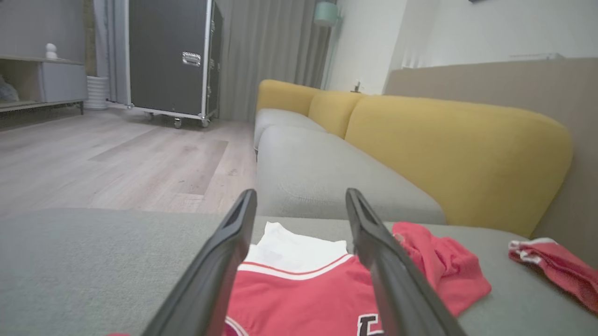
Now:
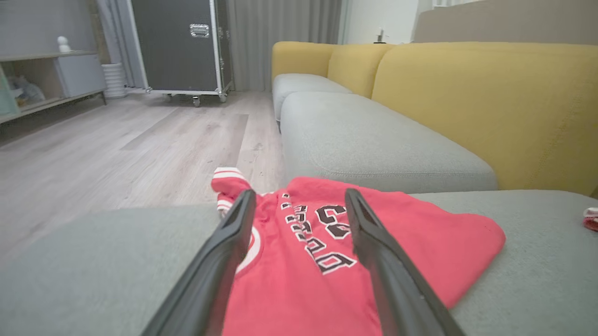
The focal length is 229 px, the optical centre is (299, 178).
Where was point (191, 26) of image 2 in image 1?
[184, 54]
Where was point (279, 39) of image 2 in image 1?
[267, 78]
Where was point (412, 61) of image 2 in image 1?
[380, 110]
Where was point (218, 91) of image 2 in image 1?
[202, 116]
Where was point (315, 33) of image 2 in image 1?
[301, 76]
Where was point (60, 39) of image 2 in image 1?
[48, 46]
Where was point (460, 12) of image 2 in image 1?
[423, 75]
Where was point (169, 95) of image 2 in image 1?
[151, 114]
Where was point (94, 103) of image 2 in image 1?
[71, 111]
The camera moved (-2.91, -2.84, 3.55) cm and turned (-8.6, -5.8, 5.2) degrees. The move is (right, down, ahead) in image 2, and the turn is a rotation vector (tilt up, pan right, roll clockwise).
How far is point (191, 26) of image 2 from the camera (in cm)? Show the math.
Same point in image 1: (184, 54)
Lens distortion: small
Corrected for the turn = (184, 54) rotated by (8.6, 5.8, -5.2) degrees = (190, 24)
Disparity in y = 24 − 26 = -2 px, too small to triangulate
Depth by eye ≈ 195.5 cm
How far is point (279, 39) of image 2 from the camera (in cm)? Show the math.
Same point in image 1: (267, 78)
Lens distortion: small
Corrected for the turn = (267, 78) rotated by (8.6, 5.8, -5.2) degrees = (278, 38)
Disparity in x = 278 − 279 = -1 px, too small to triangulate
Depth by eye ≈ 304.3 cm
